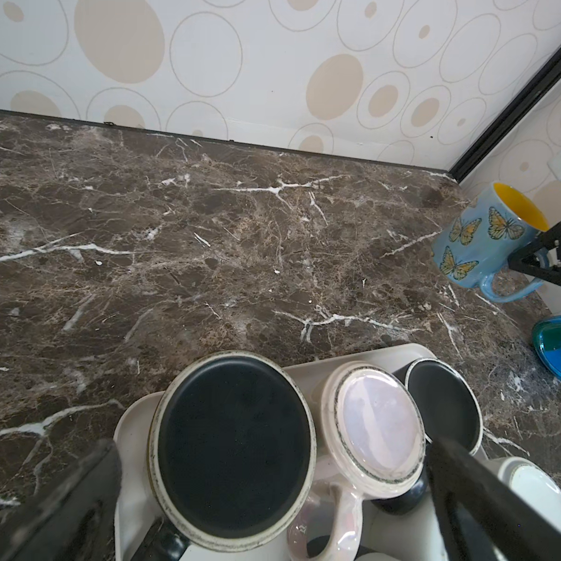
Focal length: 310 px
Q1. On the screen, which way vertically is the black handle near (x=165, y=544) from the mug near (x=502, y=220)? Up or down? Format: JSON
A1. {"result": "down"}

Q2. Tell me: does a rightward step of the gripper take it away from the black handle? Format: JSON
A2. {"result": true}

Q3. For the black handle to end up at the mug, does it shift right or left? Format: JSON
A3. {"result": "right"}

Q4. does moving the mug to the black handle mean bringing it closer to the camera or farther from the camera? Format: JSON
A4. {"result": "closer"}

